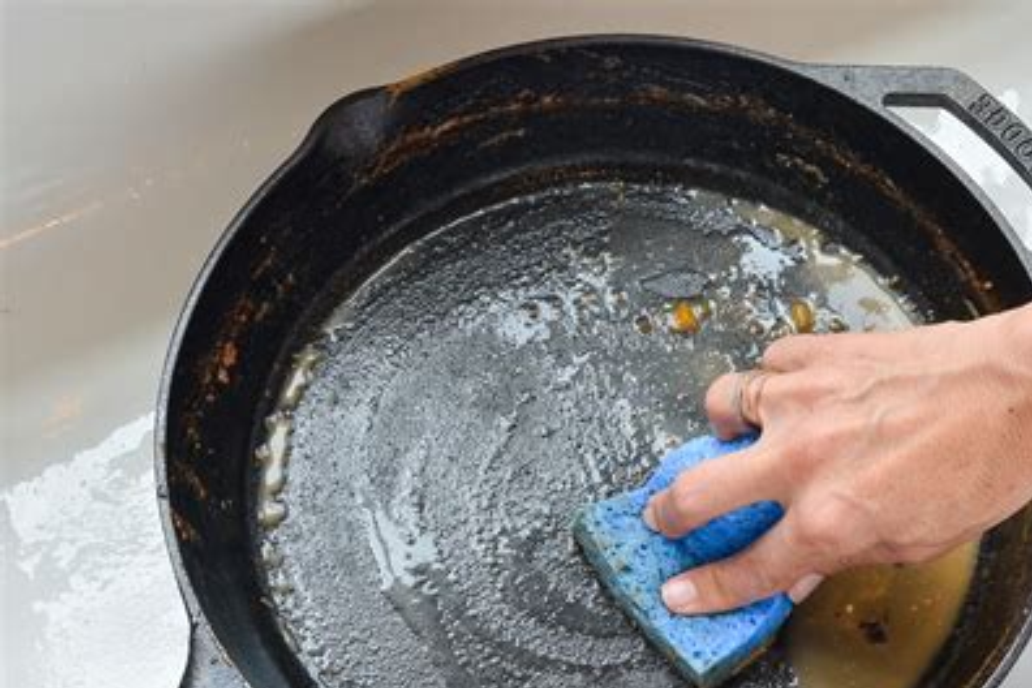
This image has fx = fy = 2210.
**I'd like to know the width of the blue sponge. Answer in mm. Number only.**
70

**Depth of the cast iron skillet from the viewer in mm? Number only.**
796

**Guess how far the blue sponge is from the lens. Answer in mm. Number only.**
747

